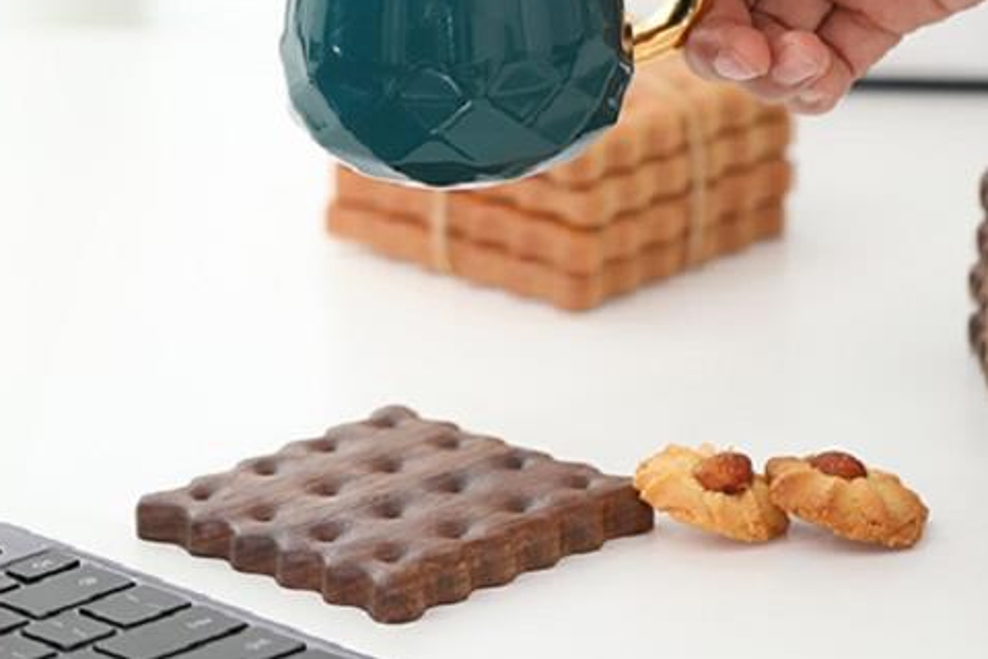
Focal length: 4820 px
Say the depth of point 375,295. Round it. Roughly 1.4m.
What depth does the camera see point 476,19 at? Round it. Roughly 1.2m.
Does point 73,68 or the peanut cookie seen at 849,499 sit farther from the camera? Point 73,68.
What is the distance between the peanut cookie seen at 849,499 and the dark brown cookie coaster seen at 394,513, measured point to point? Round it. Roughly 0.1m.
What is the distance between the camera and the teal ceramic mug? Round it. Roughly 1.2m.
In this picture, how far from the camera is the dark brown cookie coaster seen at 394,513? Round it. Roughly 1.2m.
